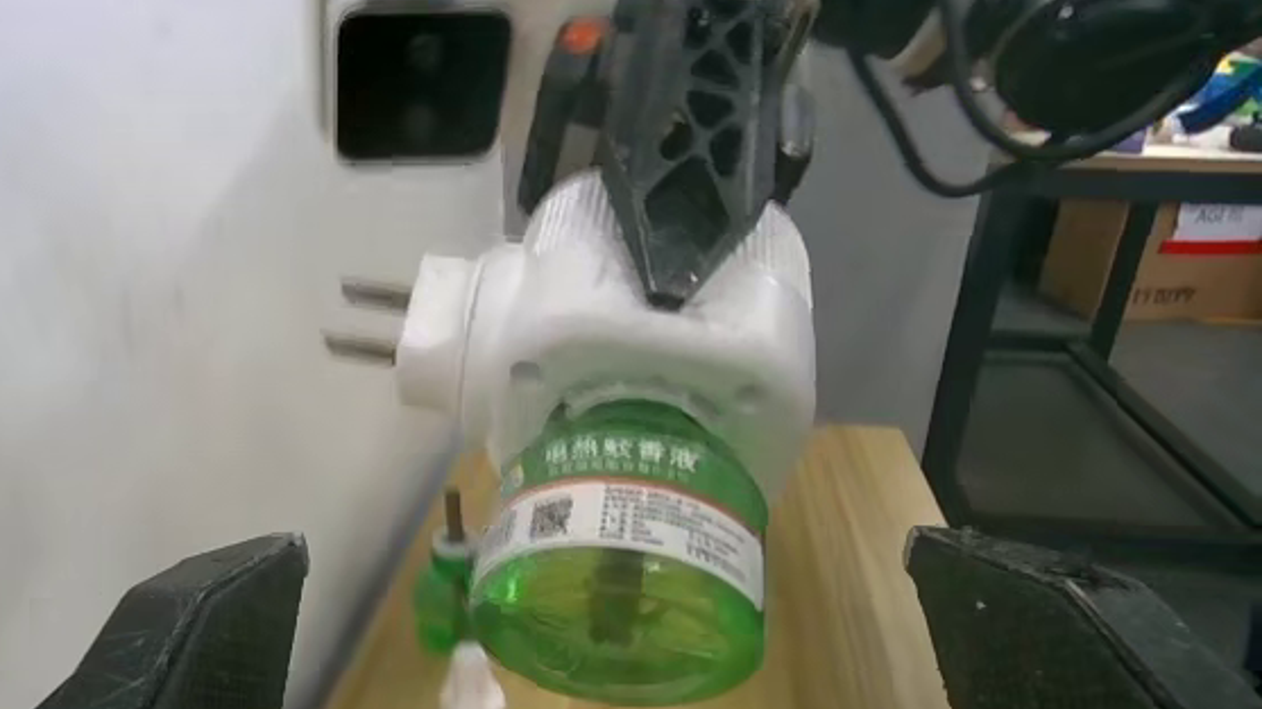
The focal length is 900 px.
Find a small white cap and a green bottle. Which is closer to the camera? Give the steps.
Small white cap: pixel (474, 703), depth ≈ 31.3 cm
Green bottle: pixel (619, 562), depth ≈ 11.0 cm
Depths: 11.0 < 31.3
Answer: green bottle
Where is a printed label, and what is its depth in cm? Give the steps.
Location: (610, 513)
Endpoints: (494, 524), (763, 550)
Apparent size = √((763 − 494)² + (550 − 524)²) = 270 px
True size ≈ 3.6 cm
Distance = focal length × true size / apparent size = 900 × 3.6 / 270 = 12.0 cm
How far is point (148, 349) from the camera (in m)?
0.265
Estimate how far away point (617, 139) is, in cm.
13.7
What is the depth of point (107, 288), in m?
0.245
